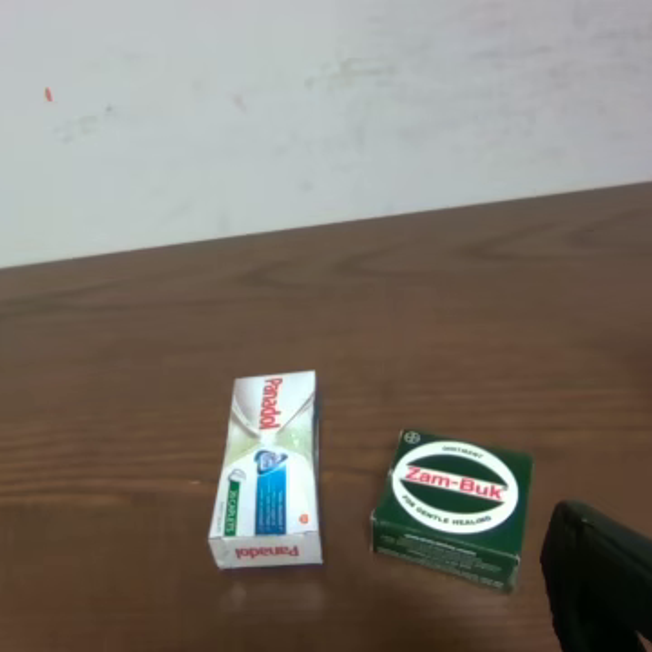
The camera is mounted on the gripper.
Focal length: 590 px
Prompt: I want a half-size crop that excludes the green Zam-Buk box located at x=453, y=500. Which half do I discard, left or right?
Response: right

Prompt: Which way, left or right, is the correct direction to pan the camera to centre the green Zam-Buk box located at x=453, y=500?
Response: right

